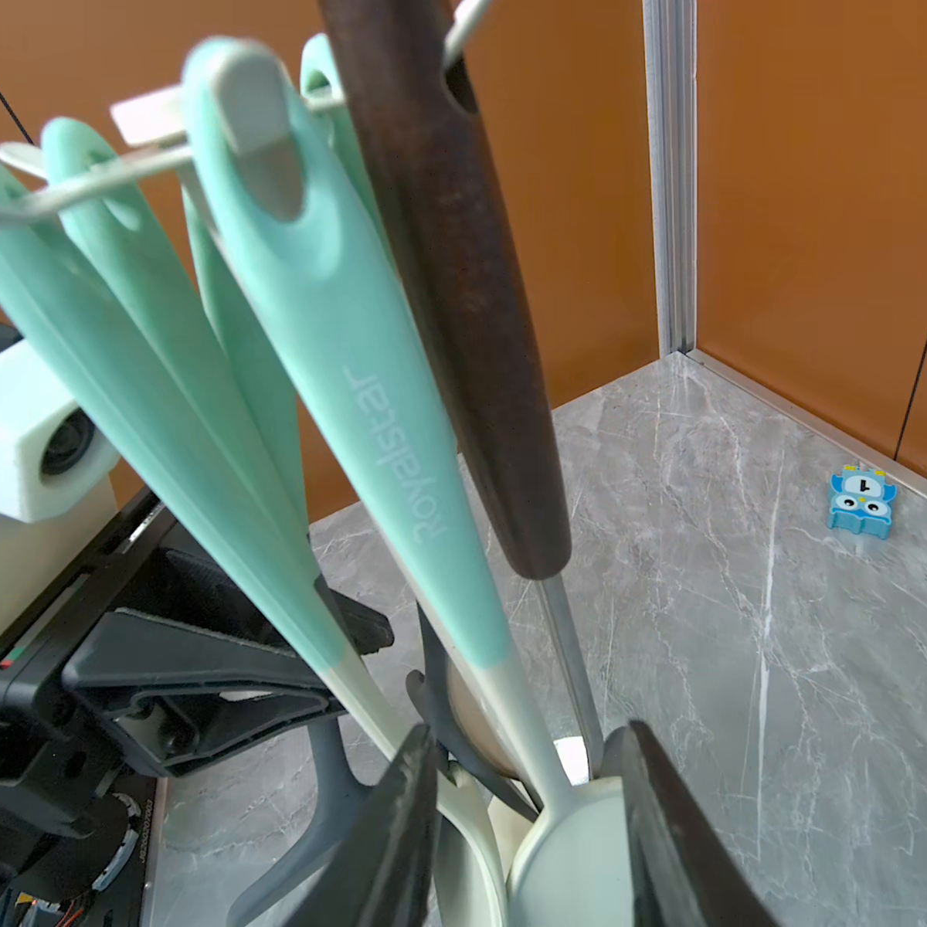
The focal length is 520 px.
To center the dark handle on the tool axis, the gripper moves 16 mm left and 94 mm up.
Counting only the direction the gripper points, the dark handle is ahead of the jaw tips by 17 mm.
